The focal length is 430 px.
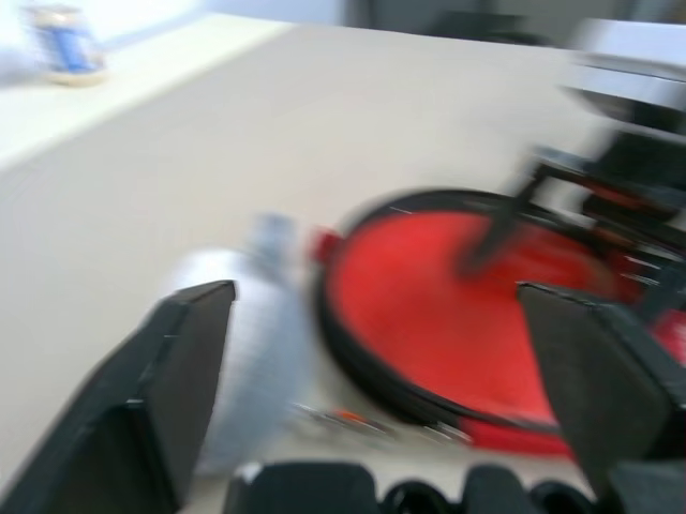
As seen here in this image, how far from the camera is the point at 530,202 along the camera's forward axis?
9.02 inches

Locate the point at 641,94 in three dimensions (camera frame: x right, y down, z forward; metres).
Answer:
(0.112, -0.062, 0.155)

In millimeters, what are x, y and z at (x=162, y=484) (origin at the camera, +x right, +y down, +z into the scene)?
(-29, 36, 66)

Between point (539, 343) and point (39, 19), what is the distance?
2.351 feet

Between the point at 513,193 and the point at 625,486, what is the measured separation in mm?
202

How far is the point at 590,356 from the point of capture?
0.245ft

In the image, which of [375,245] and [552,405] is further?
[375,245]

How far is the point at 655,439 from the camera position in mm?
61

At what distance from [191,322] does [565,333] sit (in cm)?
7.2

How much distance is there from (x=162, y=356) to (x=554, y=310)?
0.077m

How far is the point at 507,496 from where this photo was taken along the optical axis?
55 mm

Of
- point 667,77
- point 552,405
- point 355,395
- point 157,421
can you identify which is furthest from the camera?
point 355,395

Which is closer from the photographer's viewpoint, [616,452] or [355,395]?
[616,452]

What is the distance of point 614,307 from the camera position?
0.077 meters

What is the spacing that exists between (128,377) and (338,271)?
0.189 metres

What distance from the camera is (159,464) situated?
6.4cm

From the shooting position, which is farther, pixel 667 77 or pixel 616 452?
pixel 667 77

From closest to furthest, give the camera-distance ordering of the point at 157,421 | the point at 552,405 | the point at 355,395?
1. the point at 157,421
2. the point at 552,405
3. the point at 355,395

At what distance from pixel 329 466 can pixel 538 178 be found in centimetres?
20.8

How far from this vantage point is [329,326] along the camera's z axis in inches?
9.04

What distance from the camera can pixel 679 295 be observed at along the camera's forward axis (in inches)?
6.99

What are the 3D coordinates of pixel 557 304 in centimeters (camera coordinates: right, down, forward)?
(4.5, 1.0, 8.7)

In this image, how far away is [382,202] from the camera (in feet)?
0.966
